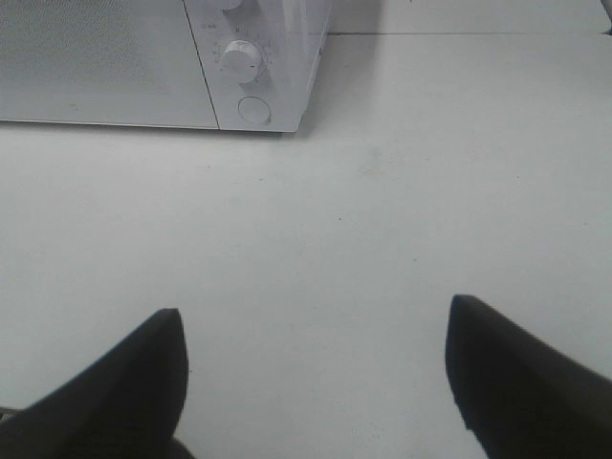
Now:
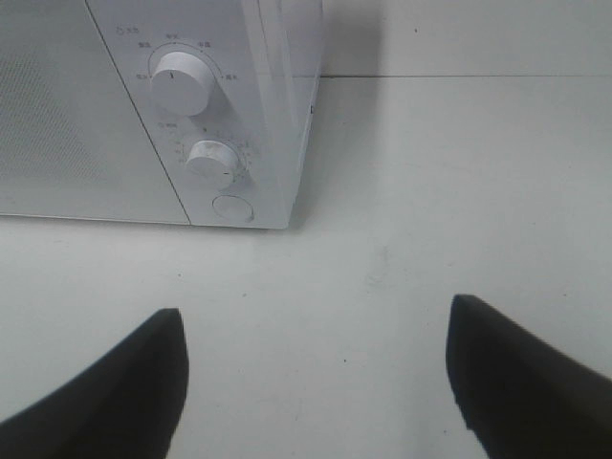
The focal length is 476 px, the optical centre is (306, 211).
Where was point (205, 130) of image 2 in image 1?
[237, 30]
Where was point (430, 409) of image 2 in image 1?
[408, 250]
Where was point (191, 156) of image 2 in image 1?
[225, 52]
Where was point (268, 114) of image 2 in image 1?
[286, 17]
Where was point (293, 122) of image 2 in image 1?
[305, 46]
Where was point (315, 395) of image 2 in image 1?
[317, 242]
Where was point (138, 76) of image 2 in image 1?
out of view
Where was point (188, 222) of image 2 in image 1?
[217, 126]
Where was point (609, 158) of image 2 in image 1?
[567, 90]
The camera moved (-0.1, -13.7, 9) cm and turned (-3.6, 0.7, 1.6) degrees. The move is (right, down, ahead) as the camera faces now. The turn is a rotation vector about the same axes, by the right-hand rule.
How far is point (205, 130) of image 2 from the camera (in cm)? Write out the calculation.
Match in image 1: (237, 30)
Lens distortion: small
With the camera's turn undone = (237, 30) rotated by (3.6, -0.7, -1.6) degrees = (224, -3)
Disparity in y = -3 - 130 = -133 px
Pixels from centre = -3 - 211 = -214 px
Depth = (focal length * move down - pixels from centre * move ahead) / disparity = (476 * (-13.7) - (-214) * 9) / (-133) = (-6521.2 - (-1926)) / (-133) = -4595.2 / (-133) = 34.6 cm
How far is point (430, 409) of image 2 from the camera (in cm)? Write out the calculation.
Match in image 1: (408, 250)
Lens distortion: small
With the camera's turn undone = (408, 250) rotated by (3.6, -0.7, -1.6) degrees = (402, 217)
Disparity in y = 217 - 409 = -192 px
Pixels from centre = 217 - 211 = 6 px
Depth = (focal length * move down - pixels from centre * move ahead) / disparity = (476 * (-13.7) - 6 * 9) / (-192) = (-6521.2 - 54) / (-192) = -6575.2 / (-192) = 34.2 cm
